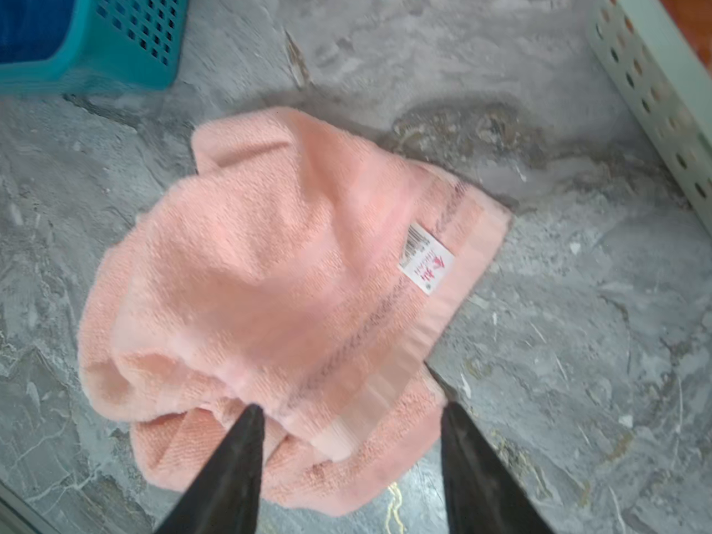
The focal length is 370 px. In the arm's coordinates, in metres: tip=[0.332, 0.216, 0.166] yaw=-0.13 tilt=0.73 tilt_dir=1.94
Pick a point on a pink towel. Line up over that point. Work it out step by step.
Pink towel: at (283, 277)
Going straight down, the gripper lands at: (441, 338)
Gap right in the picture ≈ -0.088 m
Gap up in the picture ≈ 0.035 m
Picture right, in the arm's axes = (cos(yaw), sin(yaw)) = (cos(-0.13), sin(-0.13)) = (0.992, -0.130)
Picture up, in the arm's axes = (-sin(yaw), cos(yaw)) = (0.130, 0.992)
Move = gap right × picture right + gap up × picture up = -0.088 × (0.992, -0.130) + 0.035 × (0.130, 0.992) = (-0.083, 0.046) m
Target = tip + move = (0.332, 0.216) + (-0.083, 0.046) = (0.249, 0.262) m
Distance to move = √((-0.083)² + 0.046²) = 0.095 m
Lined up before moving (within 0.02 m)? 0.095 ≥ 0.02, so no
